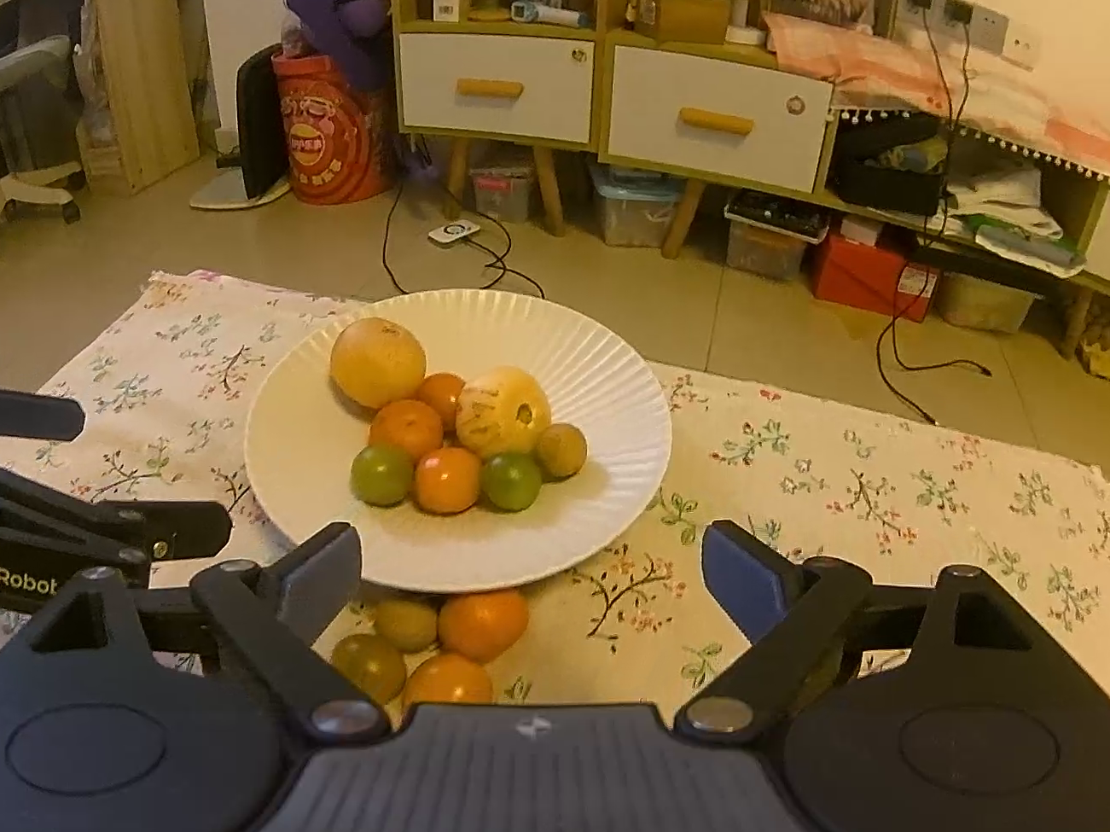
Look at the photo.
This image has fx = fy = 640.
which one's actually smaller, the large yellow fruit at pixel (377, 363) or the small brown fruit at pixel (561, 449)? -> The small brown fruit.
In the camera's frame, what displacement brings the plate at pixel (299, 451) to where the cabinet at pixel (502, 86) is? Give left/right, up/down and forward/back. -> Right 6.5 cm, up 55.3 cm and forward 72.5 cm.
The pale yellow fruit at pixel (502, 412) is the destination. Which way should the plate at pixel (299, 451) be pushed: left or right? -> Right.
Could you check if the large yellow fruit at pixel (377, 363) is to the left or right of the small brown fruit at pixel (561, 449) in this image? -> Left.
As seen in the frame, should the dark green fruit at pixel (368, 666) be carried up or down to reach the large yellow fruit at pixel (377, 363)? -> Up.
